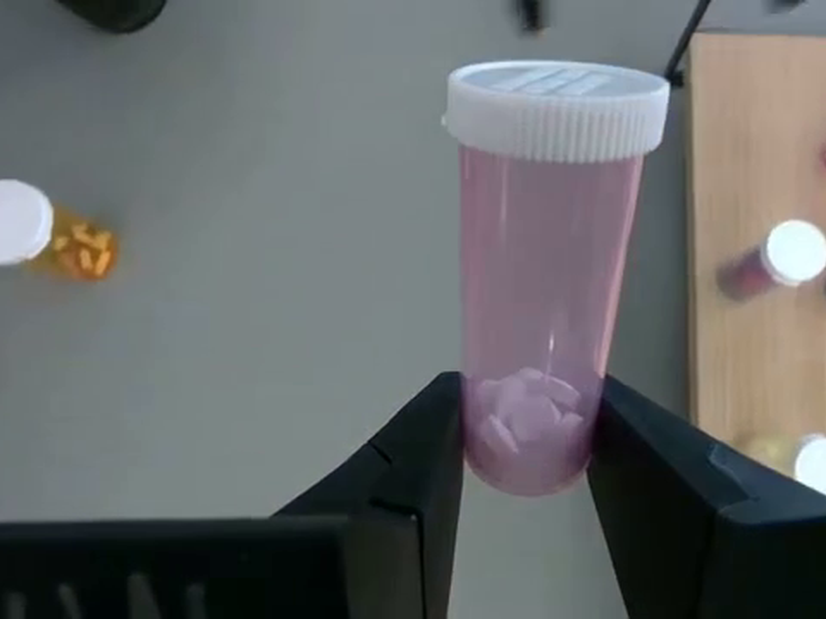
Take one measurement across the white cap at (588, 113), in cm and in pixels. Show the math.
True size ≈ 2.6 cm
Endpoints: (447, 103), (665, 119)
Apparent size = √((665 - 447)² + (119 - 103)²) = 219 px
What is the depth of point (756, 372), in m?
0.289
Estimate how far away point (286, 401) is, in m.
0.337
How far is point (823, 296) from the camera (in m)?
0.294
